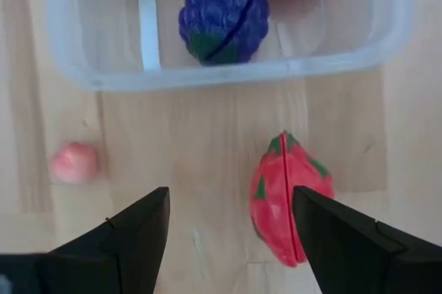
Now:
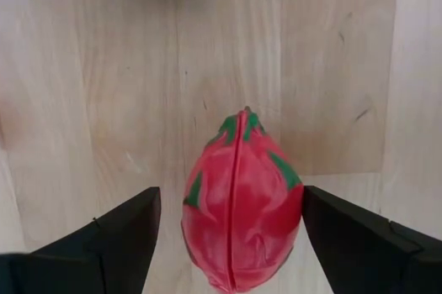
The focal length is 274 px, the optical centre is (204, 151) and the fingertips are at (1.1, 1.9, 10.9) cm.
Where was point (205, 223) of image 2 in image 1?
[271, 210]
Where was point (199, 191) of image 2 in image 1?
[264, 187]
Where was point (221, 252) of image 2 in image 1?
[285, 231]
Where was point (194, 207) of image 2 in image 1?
[261, 200]
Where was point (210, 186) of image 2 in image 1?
[270, 183]
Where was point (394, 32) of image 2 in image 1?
[383, 92]
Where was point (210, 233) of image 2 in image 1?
[274, 218]
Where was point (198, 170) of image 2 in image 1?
[260, 174]
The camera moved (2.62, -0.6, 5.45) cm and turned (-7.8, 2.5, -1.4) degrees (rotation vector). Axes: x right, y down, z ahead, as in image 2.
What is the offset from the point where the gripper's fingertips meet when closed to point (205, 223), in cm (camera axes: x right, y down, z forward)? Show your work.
Match in image 1: (271, 210)
Lens distortion: small
Without the rotation = (271, 210) rotated by (7.8, -2.5, 1.4) degrees = (256, 173)
Parallax in x = 256 − 205 = 51 px
Pixels from centre = 256 − 204 = 52 px
Depth = (focal length × move right − pixels from centre × move ahead) ÷ parallax = (274 × 2.62 − 52 × 5.45) ÷ 51 = (717.88 − 283.4) ÷ 51 = 434.48 ÷ 51 = 8.5 cm
Right of the camera = (x − centre x) × depth ÷ focal length = (205 − 204) × 8.5 ÷ 274 = 0.0 cm
Down from the camera = (y − centre y) × depth ÷ focal length = (223 − 151) × 8.5 ÷ 274 = 2.2 cm
Offset = (right, down, depth) − fingertips = (0.0, 2.2, 8.5) − (1.1, 1.9, 10.9) = (-1.1, 0.3, -2.4) cm
Is that point where the fingertips would close? yes
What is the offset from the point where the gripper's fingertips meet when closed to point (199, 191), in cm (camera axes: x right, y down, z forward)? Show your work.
Match in image 1: (264, 187)
Lens distortion: small
Without the rotation = (264, 187) rotated by (7.8, -2.5, 1.4) degrees = (251, 151)
Parallax in x = 251 − 199 = 52 px
Pixels from centre = 251 − 204 = 47 px
Depth = (focal length × move right − pixels from centre × move ahead) ÷ parallax = (274 × 2.62 − 47 × 5.45) ÷ 52 = (717.88 − 256.15) ÷ 52 = 461.73 ÷ 52 = 8.9 cm
Right of the camera = (x − centre x) × depth ÷ focal length = (199 − 204) × 8.9 ÷ 274 = -0.2 cm
Down from the camera = (y − centre y) × depth ÷ focal length = (191 − 151) × 8.9 ÷ 274 = 1.3 cm
Offset = (right, down, depth) − fingertips = (-0.2, 1.3, 8.9) − (1.1, 1.9, 10.9) = (-1.3, -0.6, -2.0) cm
Is that point where the fingertips would close? maybe
